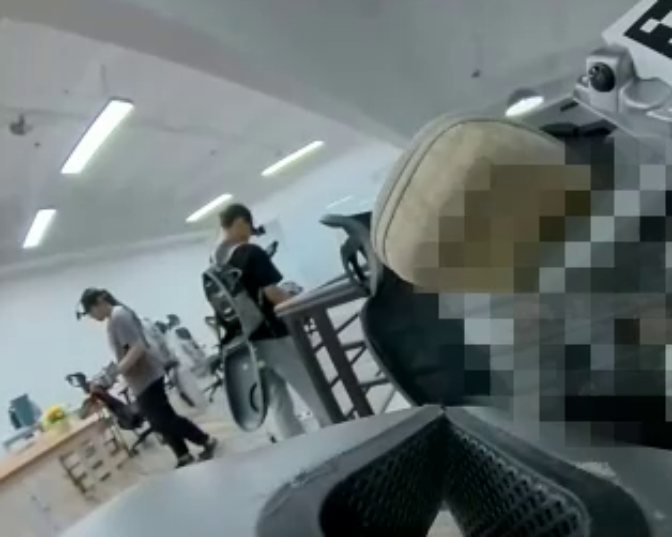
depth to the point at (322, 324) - 154 cm.
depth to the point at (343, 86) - 246 cm.
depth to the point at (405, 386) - 53 cm.
